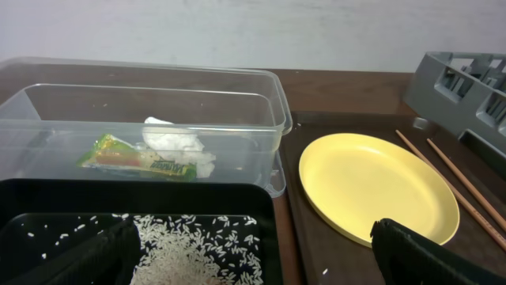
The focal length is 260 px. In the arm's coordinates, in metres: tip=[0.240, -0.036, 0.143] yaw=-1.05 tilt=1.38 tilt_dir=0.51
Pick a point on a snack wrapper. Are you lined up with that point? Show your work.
Snack wrapper: pixel (113, 157)
Going straight down, the gripper lands: below the picture
Offset right in the picture: about -0.130 m
Offset up in the picture: about 0.133 m
Picture right, in the arm's axes = (cos(yaw), sin(yaw)) = (cos(-1.05), sin(-1.05)) = (0.498, -0.867)
Picture up, in the arm's axes = (-sin(yaw), cos(yaw)) = (0.867, 0.498)
Move = offset right * picture right + offset up * picture up = -0.130 * (0.498, -0.867) + 0.133 * (0.867, 0.498) = (0.051, 0.179) m
New position = tip + move = (0.240, -0.036) + (0.051, 0.179) = (0.291, 0.143) m
Length of the move = sqrt(0.051^2 + 0.179^2) = 0.186 m
Lined up (within 0.02 m)? 0.186 >= 0.02, so no
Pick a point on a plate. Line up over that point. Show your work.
Plate: pixel (369, 183)
Going straight down, the gripper lands: below the picture
Offset right in the picture: about 0.162 m
Offset up in the picture: about 0.177 m
Picture right, in the arm's axes = (cos(yaw), sin(yaw)) = (cos(-1.05), sin(-1.05)) = (0.498, -0.867)
Picture up, in the arm's axes = (-sin(yaw), cos(yaw)) = (0.867, 0.498)
Move = offset right * picture right + offset up * picture up = 0.162 * (0.498, -0.867) + 0.177 * (0.867, 0.498) = (0.234, -0.052) m
New position = tip + move = (0.240, -0.036) + (0.234, -0.052) = (0.474, -0.088) m
Length of the move = sqrt(0.234^2 + (-0.052)^2) = 0.240 m
Lined up before moving (within 0.02 m)? 0.240 >= 0.02, so no
